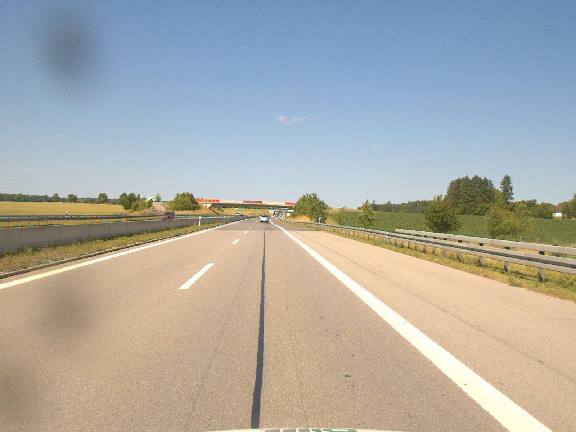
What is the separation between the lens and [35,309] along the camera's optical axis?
9021 mm

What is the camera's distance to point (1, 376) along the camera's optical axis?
17.7ft

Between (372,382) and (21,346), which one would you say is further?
(21,346)

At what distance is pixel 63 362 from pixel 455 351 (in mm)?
4213

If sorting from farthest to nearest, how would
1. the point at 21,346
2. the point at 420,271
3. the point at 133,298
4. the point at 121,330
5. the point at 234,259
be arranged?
the point at 234,259
the point at 420,271
the point at 133,298
the point at 121,330
the point at 21,346

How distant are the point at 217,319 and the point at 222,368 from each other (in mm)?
2759

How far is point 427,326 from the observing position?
8.10 metres

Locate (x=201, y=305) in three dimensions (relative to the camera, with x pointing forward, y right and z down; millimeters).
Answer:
(9678, -1449, 1423)

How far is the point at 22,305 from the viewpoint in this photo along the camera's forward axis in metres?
9.35

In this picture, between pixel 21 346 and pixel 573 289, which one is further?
pixel 573 289

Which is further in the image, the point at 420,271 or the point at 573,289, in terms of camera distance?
the point at 420,271

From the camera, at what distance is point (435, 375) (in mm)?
5706

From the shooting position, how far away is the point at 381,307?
9.67 metres

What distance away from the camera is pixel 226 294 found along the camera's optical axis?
36.1 ft

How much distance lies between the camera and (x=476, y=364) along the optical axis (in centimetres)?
603

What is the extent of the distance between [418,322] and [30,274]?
9898 mm

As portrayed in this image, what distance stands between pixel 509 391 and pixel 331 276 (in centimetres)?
926

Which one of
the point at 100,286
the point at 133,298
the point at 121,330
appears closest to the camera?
the point at 121,330

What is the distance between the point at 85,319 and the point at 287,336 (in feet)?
9.71

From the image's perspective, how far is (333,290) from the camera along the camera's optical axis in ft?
38.7

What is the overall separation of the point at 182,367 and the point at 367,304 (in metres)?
4.91

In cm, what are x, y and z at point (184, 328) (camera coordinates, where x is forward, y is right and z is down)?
(762, -136, 141)

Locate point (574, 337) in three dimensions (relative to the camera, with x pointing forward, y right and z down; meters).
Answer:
(7.54, 3.68, 1.49)
